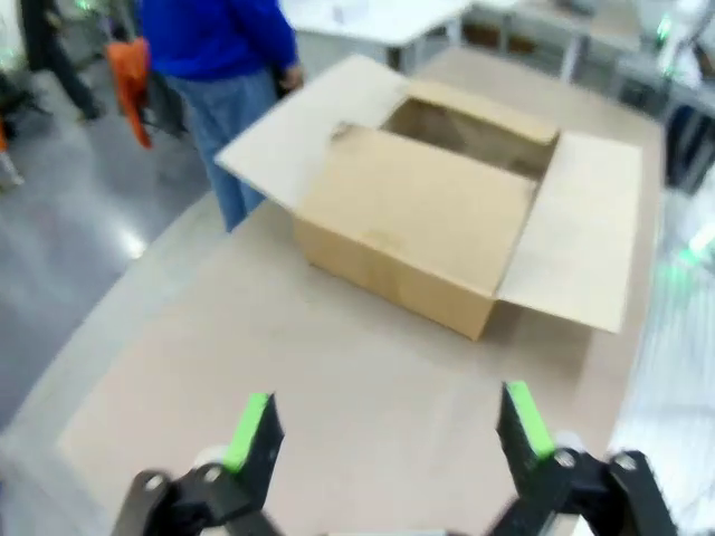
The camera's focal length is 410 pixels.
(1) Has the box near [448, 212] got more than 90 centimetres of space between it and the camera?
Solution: No.
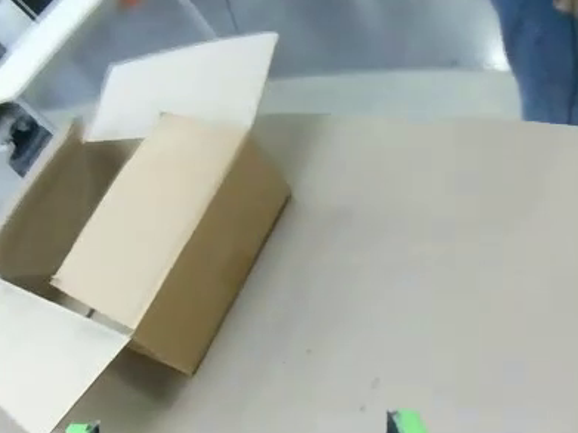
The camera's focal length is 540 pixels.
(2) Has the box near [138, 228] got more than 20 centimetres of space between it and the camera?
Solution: Yes.
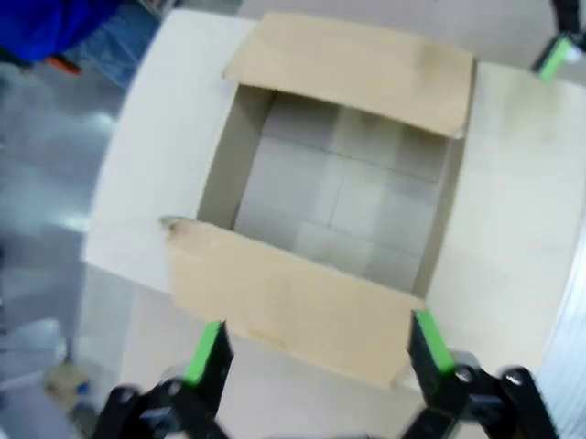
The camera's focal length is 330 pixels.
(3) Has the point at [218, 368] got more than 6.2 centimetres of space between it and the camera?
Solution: Yes.
